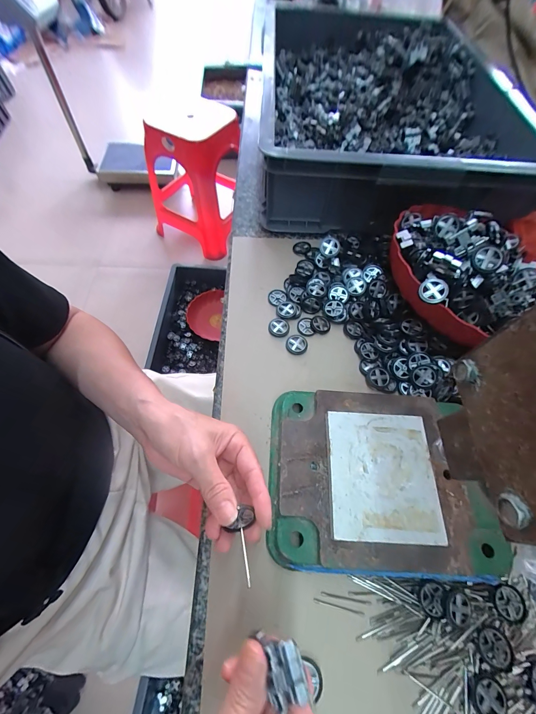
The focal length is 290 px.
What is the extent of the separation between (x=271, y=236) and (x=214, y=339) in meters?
0.704

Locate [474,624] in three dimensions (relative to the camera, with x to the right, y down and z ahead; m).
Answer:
(0.176, 0.228, 0.243)

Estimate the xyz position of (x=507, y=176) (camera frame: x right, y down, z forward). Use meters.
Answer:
(0.305, -0.230, 0.364)

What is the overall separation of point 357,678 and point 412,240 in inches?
16.27

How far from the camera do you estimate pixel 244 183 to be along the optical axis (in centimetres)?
51.7

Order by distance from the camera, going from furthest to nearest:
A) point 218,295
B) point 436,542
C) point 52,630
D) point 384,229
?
point 218,295, point 384,229, point 52,630, point 436,542

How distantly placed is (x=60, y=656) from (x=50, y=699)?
0.565m

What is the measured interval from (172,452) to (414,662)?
0.264 meters

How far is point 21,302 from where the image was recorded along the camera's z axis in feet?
0.877

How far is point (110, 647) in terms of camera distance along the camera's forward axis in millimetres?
337

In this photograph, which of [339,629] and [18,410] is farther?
[18,410]

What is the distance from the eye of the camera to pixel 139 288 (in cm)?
128.0

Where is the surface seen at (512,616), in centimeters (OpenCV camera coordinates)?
(21.1, 22.4, 24.6)

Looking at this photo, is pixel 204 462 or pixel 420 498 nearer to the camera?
pixel 204 462

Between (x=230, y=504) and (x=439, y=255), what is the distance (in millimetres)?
310

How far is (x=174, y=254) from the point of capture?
1381 mm

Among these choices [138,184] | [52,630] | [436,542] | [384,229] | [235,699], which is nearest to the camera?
[235,699]

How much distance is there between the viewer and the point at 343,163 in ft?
1.174

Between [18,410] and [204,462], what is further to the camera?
[18,410]

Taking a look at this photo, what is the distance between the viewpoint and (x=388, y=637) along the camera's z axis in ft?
0.795

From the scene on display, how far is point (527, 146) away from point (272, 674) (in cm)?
72.7

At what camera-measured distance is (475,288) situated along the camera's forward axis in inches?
11.77

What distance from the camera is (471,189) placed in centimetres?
37.8
